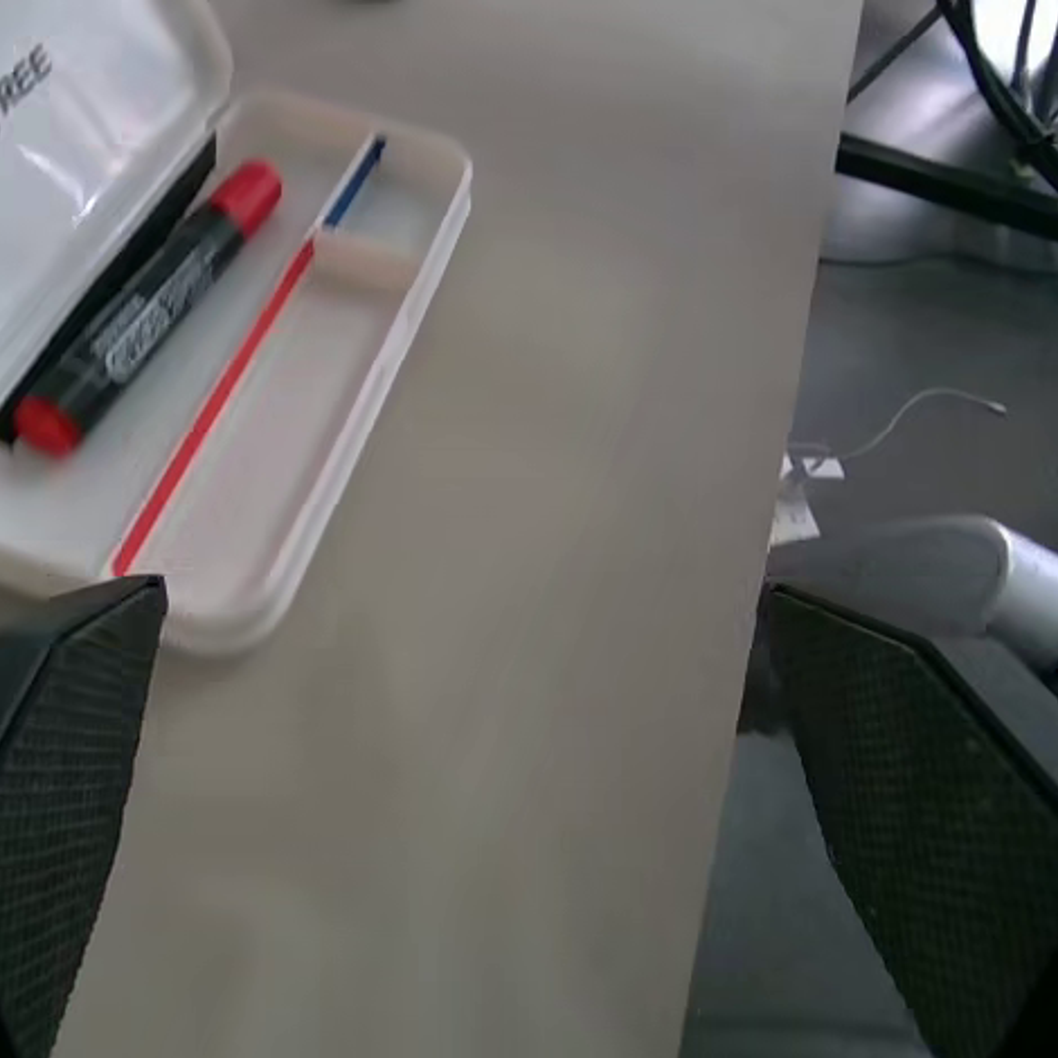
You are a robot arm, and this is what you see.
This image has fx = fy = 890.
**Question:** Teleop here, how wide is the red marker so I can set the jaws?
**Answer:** 1.7 cm

